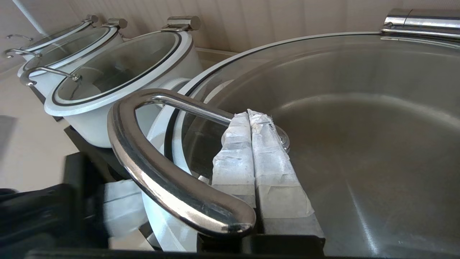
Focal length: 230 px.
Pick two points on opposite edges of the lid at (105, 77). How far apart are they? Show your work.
Physical size: about 31.7 cm
Opposite edges: (45, 107), (190, 36)
Size in pixels = sqrt((190 - 45)^2 + (107 - 36)^2) = 161 px
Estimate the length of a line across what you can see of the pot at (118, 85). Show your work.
Physical size: about 31.4 cm
Opposite edges: (71, 125), (185, 31)
Size in pixels = sqrt((185 - 71)^2 + (125 - 31)^2) = 148 px
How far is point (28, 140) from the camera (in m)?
0.612
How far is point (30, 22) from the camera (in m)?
1.088
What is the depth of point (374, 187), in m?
0.245
